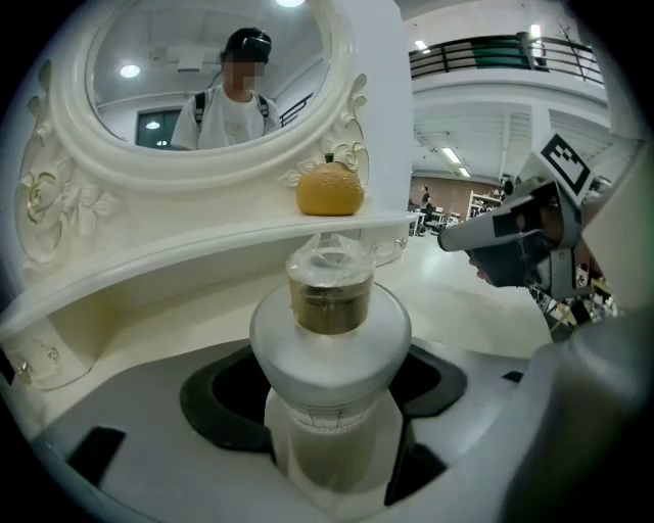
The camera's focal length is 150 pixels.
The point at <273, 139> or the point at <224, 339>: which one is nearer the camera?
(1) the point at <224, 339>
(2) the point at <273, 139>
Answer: 1
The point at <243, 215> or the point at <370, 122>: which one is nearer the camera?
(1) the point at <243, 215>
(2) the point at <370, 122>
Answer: 1
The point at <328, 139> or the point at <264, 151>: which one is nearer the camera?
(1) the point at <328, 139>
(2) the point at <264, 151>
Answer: 2
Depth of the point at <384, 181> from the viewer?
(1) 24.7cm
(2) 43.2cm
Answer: 2
